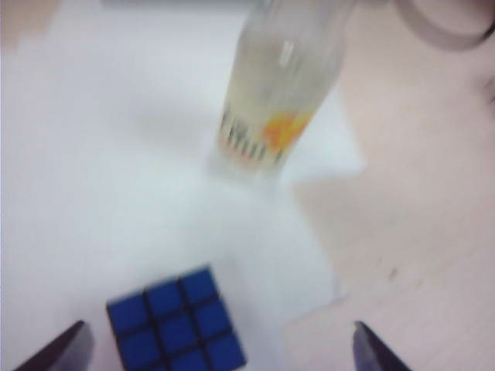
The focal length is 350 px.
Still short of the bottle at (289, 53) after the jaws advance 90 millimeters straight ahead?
yes

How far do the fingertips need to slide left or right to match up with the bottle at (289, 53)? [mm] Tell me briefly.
Roughly 26 millimeters to the right for the bottle at (289, 53).

